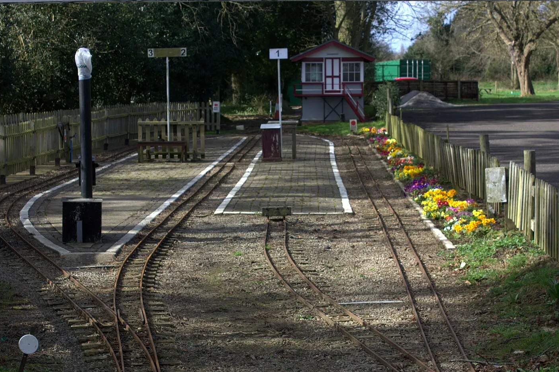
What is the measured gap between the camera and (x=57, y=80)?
117 feet

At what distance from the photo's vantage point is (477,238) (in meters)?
13.5

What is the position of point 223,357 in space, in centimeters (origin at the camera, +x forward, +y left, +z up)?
(818, 56, -171)

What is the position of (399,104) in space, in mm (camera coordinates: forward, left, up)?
(45974, -6669, 4535)

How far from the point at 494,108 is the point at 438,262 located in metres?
41.7

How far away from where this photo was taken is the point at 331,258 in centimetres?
1286

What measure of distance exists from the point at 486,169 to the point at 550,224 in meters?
3.24

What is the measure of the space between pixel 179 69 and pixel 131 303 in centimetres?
3334

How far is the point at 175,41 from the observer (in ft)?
136

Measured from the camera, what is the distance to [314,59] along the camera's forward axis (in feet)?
151

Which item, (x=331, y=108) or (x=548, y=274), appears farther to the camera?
(x=331, y=108)

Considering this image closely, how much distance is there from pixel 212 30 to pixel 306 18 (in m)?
15.3

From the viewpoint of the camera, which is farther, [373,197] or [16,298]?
[373,197]

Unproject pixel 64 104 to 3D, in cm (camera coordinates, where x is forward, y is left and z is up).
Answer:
(3647, 939, 358)

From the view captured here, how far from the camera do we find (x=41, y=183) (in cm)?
2184

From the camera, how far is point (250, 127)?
4540 centimetres

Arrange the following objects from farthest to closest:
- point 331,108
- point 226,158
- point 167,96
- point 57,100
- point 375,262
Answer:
1. point 331,108
2. point 57,100
3. point 226,158
4. point 167,96
5. point 375,262

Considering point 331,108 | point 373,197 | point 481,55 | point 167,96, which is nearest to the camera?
point 373,197

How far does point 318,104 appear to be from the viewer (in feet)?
155

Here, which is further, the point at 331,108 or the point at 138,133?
the point at 331,108

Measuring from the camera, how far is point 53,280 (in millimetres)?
11286

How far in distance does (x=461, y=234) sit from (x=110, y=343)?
733 cm

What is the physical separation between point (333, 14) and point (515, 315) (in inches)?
1927
